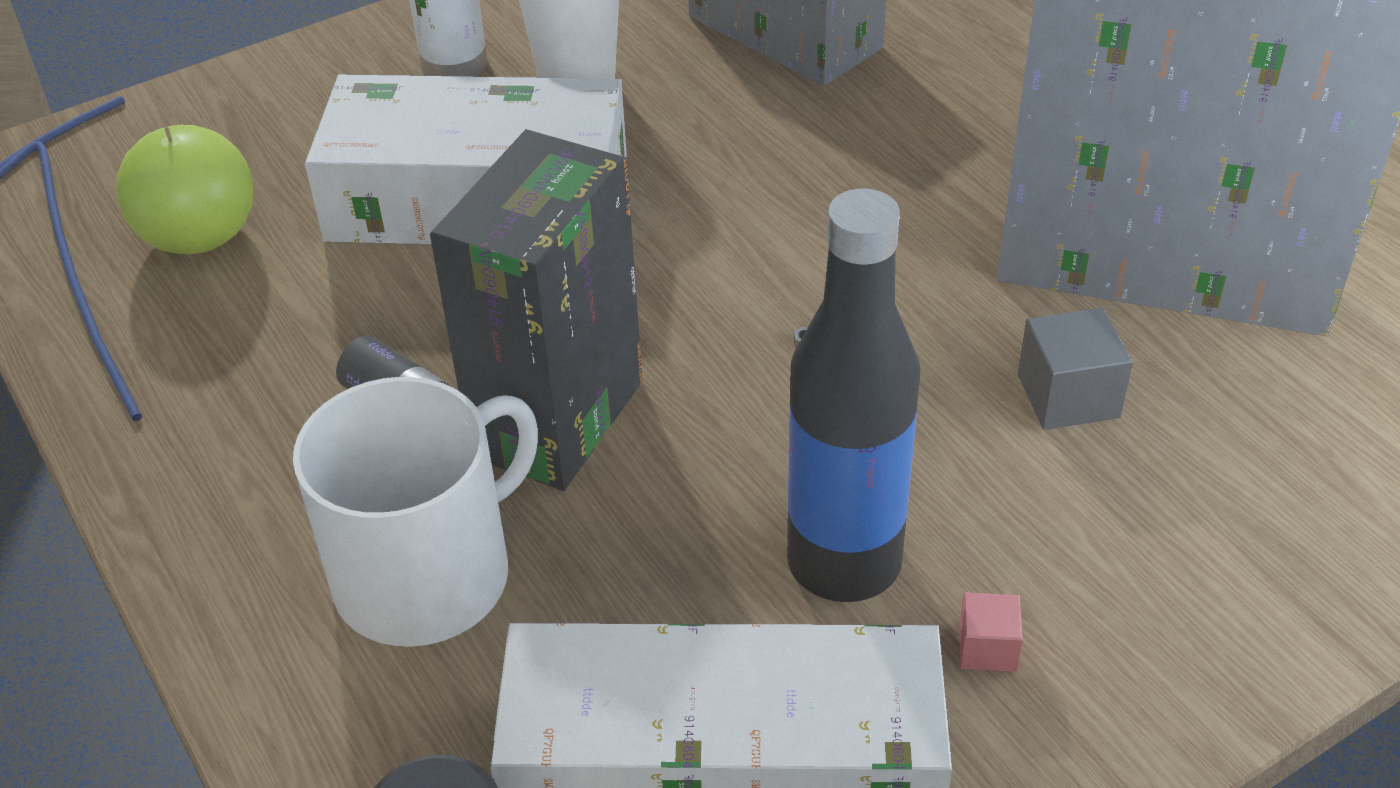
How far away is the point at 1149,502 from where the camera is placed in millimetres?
890

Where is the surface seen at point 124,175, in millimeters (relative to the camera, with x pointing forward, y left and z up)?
(1012, 349, 133)

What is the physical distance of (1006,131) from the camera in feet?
3.684

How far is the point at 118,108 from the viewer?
1.168 m

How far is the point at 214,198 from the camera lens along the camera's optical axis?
39.80 inches

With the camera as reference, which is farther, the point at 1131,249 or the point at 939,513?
the point at 1131,249

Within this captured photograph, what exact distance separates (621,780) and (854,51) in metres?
0.624

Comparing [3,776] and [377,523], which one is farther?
[3,776]

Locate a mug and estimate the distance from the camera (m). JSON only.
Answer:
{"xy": [400, 466], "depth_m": 0.871}

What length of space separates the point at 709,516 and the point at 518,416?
120 mm

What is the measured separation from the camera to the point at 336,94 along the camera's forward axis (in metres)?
1.064

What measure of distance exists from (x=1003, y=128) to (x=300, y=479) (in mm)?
565

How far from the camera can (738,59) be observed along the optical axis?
1191 millimetres

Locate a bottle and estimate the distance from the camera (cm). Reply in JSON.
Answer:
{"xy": [852, 413], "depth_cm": 75.1}

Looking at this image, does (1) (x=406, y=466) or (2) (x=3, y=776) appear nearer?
(1) (x=406, y=466)

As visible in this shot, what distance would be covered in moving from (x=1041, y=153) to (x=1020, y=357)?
116 millimetres

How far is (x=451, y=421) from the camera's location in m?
0.839

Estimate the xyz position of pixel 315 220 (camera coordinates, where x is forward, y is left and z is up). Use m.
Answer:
(1.075, 0.248, 0.112)

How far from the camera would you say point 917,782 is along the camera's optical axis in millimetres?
714
